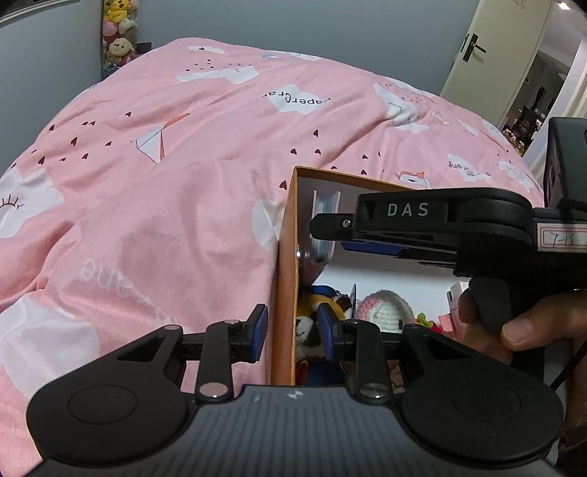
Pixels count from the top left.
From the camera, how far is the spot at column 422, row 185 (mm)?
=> 444 mm
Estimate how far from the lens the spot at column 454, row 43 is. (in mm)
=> 1379 mm
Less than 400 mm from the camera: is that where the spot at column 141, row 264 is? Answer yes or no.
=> yes
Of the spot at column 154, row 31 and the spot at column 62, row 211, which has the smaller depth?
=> the spot at column 62, row 211
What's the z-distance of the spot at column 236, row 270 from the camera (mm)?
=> 258 mm
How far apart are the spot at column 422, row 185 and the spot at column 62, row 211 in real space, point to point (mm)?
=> 539 mm
